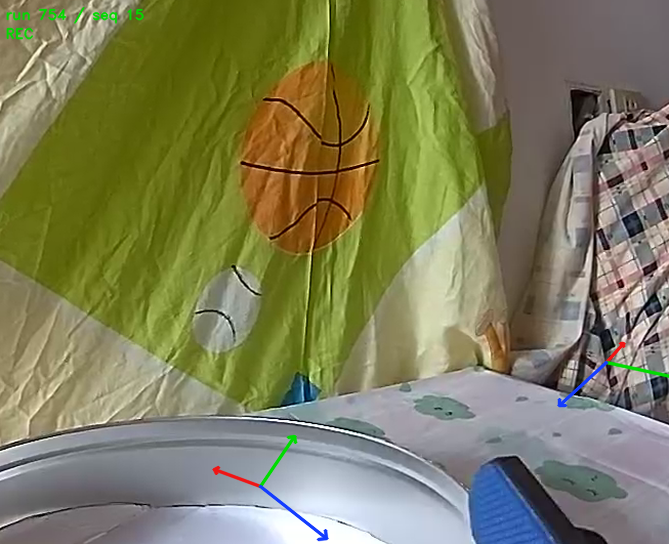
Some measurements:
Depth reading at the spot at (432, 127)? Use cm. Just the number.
57.7
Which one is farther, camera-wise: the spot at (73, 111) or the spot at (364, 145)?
spot at (364, 145)
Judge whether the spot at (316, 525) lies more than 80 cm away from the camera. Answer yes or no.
no
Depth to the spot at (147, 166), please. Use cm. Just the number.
47.9
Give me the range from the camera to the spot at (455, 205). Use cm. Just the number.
58.4
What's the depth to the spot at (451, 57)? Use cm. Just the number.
57.7
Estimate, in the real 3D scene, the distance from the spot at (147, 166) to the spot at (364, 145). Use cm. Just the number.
19.8
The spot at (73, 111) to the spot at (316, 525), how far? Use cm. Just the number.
33.2
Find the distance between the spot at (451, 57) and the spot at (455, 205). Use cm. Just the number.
14.2
